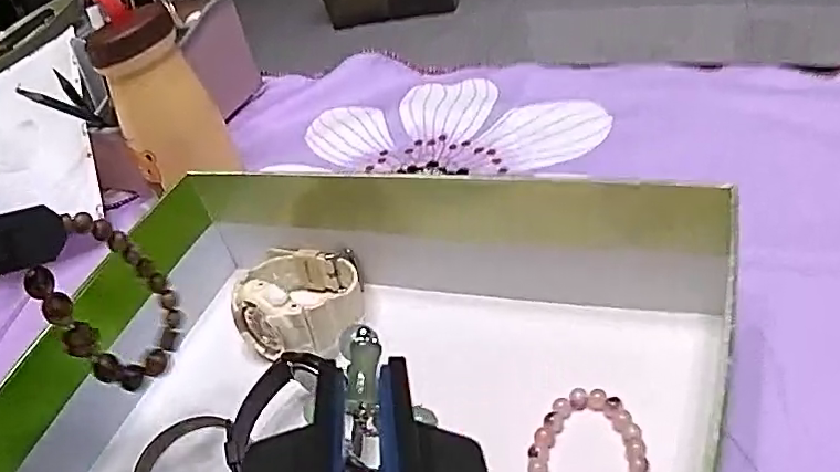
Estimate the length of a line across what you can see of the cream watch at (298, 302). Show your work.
Physical size ~ 6.4 cm
Edges: (231, 305), (364, 300)
Size in pixels = sqrt((364 - 231)**2 + (305 - 300)**2) = 133 px
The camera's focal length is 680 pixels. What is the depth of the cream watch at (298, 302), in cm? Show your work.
Depth = focal length * physical size / size in pixels = 680 * 6.4 / 133 = 32.7 cm
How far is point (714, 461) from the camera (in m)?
0.15
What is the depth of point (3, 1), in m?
3.55
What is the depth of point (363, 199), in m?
0.32
